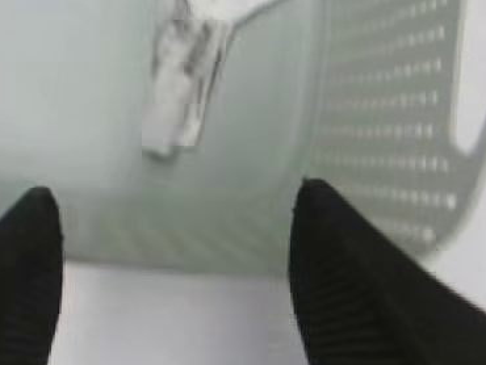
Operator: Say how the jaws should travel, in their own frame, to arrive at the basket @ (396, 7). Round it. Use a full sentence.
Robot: For the tool tip to get to the basket @ (396, 7), move it 0.07 metres to the right, 0.01 metres up and 0.11 metres forward.
